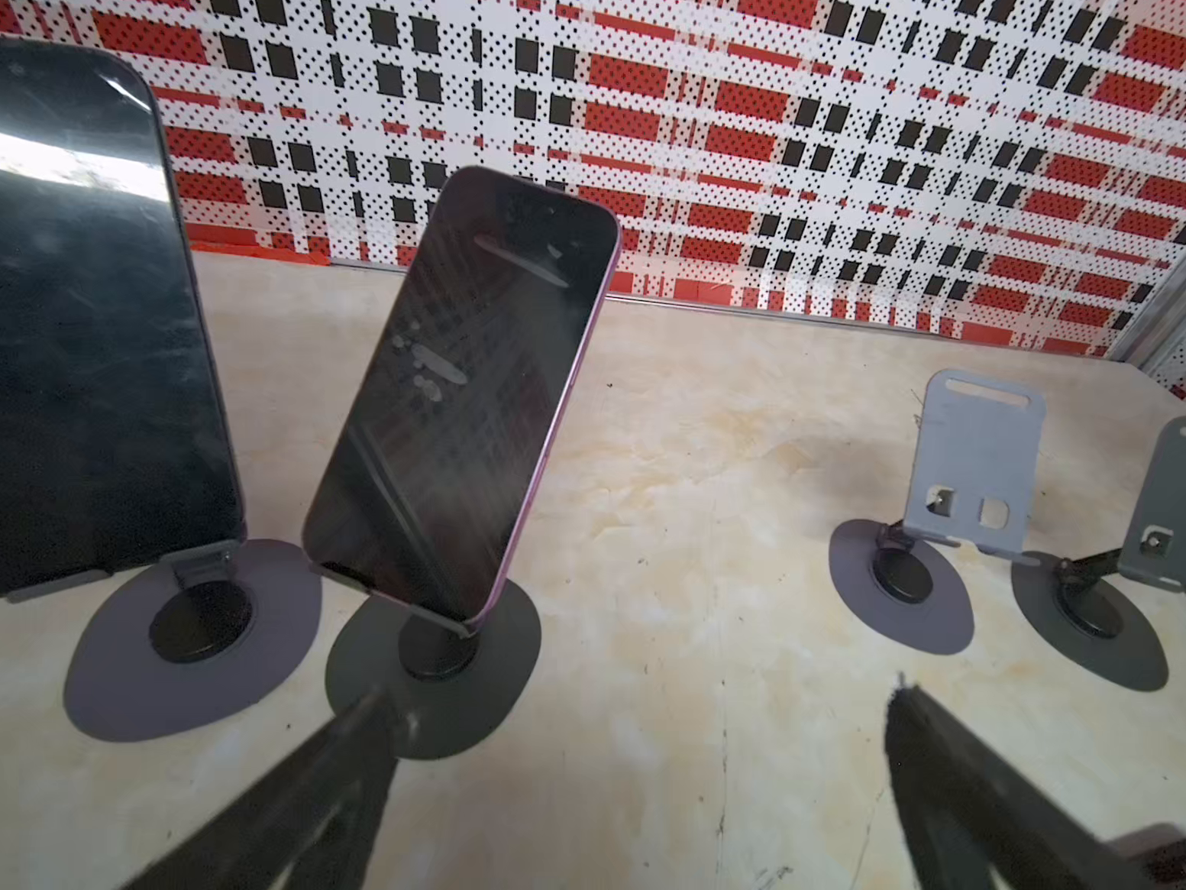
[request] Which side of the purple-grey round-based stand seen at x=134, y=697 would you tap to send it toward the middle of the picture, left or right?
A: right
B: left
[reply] B
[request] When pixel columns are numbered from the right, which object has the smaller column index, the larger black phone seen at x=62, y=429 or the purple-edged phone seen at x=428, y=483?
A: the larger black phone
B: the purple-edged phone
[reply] B
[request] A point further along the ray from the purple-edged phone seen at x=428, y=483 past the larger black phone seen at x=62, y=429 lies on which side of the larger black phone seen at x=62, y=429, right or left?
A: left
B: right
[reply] A
